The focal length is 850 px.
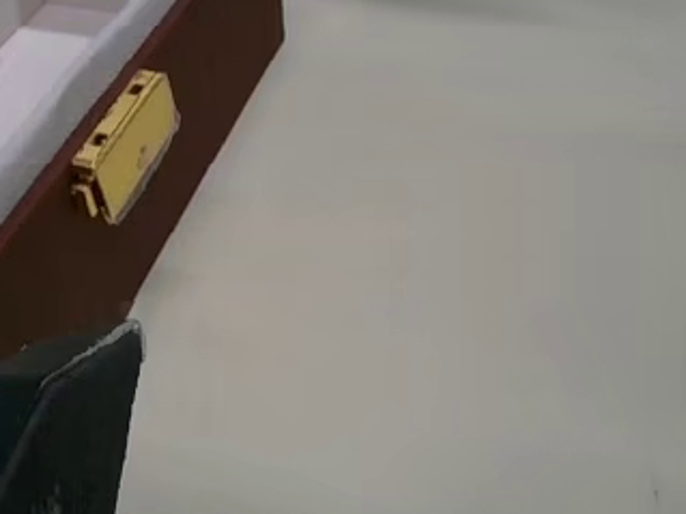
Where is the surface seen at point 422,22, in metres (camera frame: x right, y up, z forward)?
(0.027, 0.080, 0.292)

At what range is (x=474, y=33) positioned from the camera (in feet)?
0.94

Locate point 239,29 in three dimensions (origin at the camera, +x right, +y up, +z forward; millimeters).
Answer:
(-29, 65, 244)

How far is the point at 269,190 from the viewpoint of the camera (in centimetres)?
23.3

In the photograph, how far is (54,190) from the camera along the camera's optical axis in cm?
16.3

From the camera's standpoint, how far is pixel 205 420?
0.598 ft

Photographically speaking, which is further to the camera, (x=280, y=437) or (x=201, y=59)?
(x=201, y=59)

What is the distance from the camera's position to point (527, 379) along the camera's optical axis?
187mm

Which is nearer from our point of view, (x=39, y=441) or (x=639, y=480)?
(x=39, y=441)

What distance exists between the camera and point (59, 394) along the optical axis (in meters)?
0.07

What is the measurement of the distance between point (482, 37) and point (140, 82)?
0.14 m

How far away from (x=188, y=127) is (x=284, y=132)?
3.8 cm

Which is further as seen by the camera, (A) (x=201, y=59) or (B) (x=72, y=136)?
(A) (x=201, y=59)

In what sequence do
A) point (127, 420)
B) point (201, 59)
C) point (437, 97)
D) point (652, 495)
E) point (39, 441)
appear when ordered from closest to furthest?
point (39, 441) → point (127, 420) → point (652, 495) → point (201, 59) → point (437, 97)

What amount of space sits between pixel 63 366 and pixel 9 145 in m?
0.09

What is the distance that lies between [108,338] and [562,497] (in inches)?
4.33

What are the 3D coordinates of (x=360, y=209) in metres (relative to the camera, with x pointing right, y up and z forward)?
(0.005, 0.012, 0.227)

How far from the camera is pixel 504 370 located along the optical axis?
0.19 m

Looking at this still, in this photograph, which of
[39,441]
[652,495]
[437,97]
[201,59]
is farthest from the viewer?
[437,97]

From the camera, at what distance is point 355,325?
0.653 feet

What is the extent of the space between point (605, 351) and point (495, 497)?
0.05 meters

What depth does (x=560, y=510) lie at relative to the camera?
0.539ft

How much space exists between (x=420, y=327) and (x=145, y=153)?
0.241 ft
